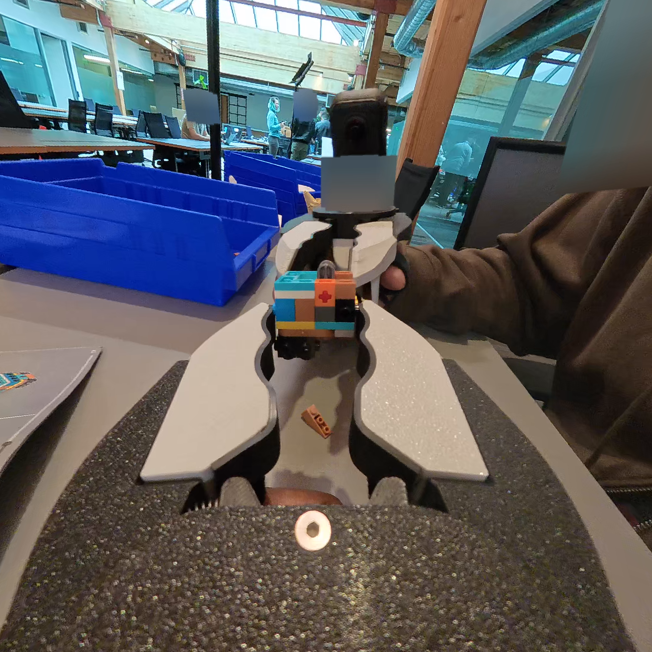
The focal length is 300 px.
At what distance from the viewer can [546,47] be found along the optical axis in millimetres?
3592

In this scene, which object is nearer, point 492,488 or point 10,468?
point 492,488

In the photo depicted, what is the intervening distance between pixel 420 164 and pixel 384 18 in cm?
496.4

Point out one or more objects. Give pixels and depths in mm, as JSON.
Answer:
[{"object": "half-built lego block", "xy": [314, 310], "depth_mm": 118}]

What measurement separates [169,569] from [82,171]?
56.6cm

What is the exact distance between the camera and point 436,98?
1.461m

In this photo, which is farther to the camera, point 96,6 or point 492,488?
point 96,6

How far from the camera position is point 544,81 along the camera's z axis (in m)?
3.695

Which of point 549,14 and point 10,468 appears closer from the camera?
point 10,468

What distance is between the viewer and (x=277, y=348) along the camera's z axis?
127 millimetres

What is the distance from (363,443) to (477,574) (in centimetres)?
3.1

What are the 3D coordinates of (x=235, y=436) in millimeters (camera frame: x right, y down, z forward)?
(-22, 26, 69)

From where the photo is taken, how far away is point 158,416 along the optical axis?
7.3 centimetres

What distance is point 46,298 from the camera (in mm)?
293

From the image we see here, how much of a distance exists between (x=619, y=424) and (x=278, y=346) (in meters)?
0.286

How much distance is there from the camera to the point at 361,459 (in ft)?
0.246

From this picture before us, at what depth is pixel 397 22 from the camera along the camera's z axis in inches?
197.96

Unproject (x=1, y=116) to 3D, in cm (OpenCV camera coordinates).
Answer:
(-232.8, -148.7, 205.7)
